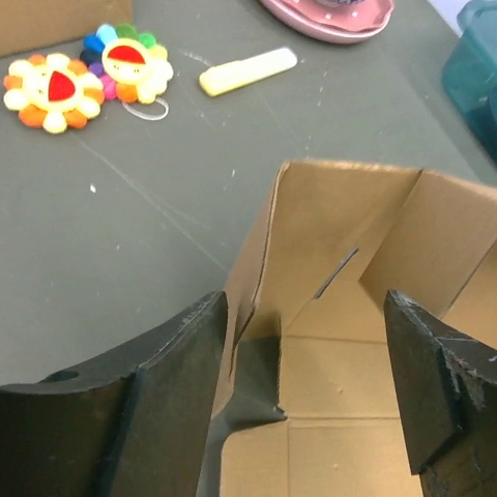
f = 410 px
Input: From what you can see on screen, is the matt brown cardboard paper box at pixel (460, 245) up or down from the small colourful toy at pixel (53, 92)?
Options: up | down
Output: down
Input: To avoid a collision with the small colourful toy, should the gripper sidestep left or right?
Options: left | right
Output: right
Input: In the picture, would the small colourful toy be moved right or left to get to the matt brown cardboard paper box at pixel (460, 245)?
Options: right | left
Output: right
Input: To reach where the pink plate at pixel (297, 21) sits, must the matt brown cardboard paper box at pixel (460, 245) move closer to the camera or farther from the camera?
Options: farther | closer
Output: farther
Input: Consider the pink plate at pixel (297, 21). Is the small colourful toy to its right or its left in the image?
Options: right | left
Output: left
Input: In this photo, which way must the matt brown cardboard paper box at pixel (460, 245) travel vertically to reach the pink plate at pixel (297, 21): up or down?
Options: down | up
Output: up
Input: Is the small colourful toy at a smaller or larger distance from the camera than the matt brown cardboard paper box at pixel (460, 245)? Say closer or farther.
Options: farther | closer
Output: farther
